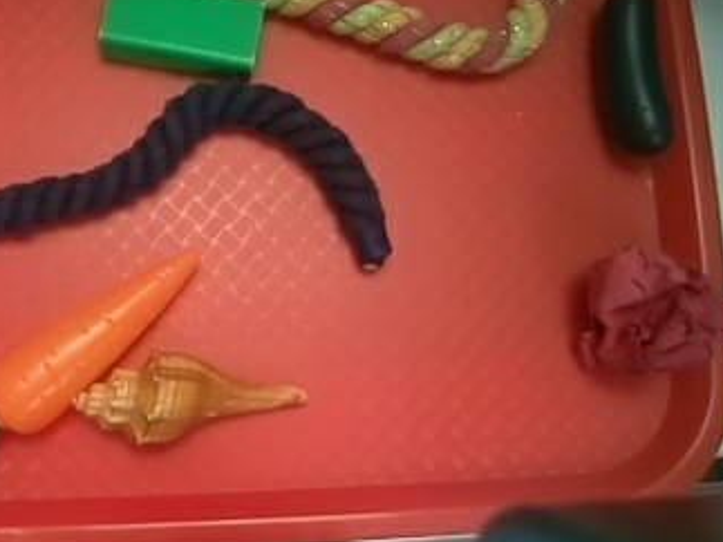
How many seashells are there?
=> One seashell
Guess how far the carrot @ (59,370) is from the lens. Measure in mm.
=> About 247 mm.
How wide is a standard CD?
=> A standard CD is 12 centimetres across.
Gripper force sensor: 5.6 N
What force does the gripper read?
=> The gripper force sensor reads 5.6 N.
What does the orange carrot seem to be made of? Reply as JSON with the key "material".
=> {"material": "plastic"}
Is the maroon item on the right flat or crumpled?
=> Crumpled into a ball
